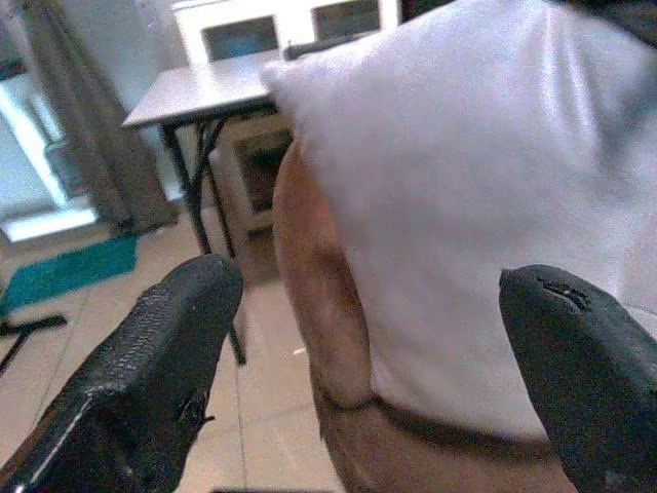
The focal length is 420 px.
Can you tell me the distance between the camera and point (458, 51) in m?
0.249

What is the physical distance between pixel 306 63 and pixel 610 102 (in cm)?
19.6

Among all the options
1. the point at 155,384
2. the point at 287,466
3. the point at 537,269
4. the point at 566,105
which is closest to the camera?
the point at 155,384

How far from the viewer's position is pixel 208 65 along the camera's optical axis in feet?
3.792

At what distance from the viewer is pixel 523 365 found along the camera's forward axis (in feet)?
0.300

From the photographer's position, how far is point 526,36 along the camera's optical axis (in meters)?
0.237

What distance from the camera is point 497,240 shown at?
27.2cm

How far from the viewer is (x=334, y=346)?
1.741ft

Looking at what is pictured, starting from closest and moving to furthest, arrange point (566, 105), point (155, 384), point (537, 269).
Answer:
point (155, 384) < point (537, 269) < point (566, 105)

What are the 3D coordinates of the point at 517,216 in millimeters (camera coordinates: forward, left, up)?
(258, -113, 20)

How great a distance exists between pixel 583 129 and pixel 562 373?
202 millimetres

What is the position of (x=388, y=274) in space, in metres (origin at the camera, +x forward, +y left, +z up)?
(0.336, -0.043, -0.021)

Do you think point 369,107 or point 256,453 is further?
point 256,453

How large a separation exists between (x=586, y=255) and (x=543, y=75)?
11.0cm

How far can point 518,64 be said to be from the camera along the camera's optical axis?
23.8 centimetres

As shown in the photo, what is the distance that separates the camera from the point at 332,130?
0.294m

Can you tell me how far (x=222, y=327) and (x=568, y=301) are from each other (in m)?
0.066

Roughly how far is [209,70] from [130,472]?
3.829ft

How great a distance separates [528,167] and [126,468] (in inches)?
9.68

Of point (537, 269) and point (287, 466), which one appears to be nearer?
point (537, 269)

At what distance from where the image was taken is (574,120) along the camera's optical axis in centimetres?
23.1

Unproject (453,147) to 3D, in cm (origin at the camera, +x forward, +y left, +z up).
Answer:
(25.8, -7.3, 6.2)

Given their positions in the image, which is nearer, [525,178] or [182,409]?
[182,409]
